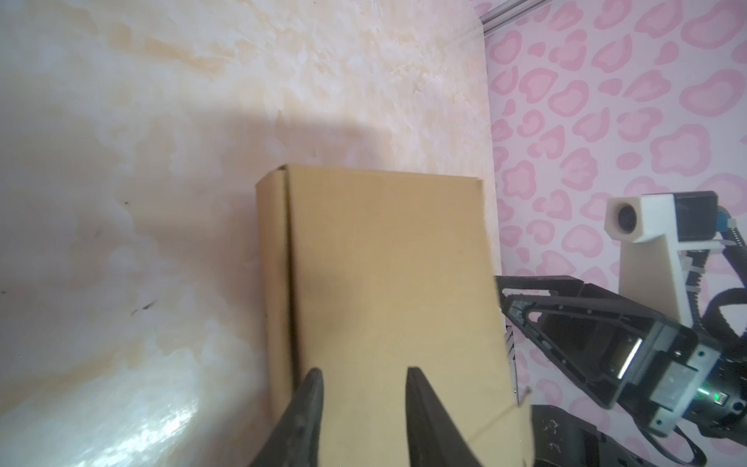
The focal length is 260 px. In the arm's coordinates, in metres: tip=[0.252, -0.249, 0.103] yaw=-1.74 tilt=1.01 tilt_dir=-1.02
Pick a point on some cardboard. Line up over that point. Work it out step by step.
Cardboard: pixel (382, 295)
Spot straight below the gripper: (235, 340)
Gap right in the picture ≈ 0.055 m
Gap up in the picture ≈ 0.024 m
Picture right, in the arm's axes = (cos(yaw), sin(yaw)) = (cos(-1.74), sin(-1.74)) = (-0.168, -0.986)
Picture up, in the arm's axes = (-sin(yaw), cos(yaw)) = (0.986, -0.168)
Move = gap right × picture right + gap up × picture up = 0.055 × (-0.168, -0.986) + 0.024 × (0.986, -0.168) = (0.014, -0.058) m
Goal = tip + move = (0.252, -0.249) + (0.014, -0.058) = (0.266, -0.307) m
Distance to move = √(0.014² + (-0.058)²) = 0.060 m
Already lined up (within 0.02 m)? 0.060 ≥ 0.02, so no
